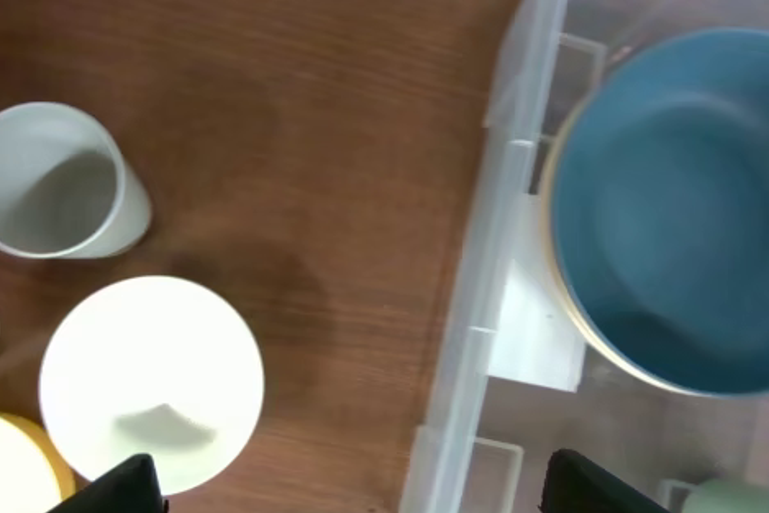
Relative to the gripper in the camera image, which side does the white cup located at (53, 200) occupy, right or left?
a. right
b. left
b. left
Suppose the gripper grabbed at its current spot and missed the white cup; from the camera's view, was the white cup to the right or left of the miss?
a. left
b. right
a. left
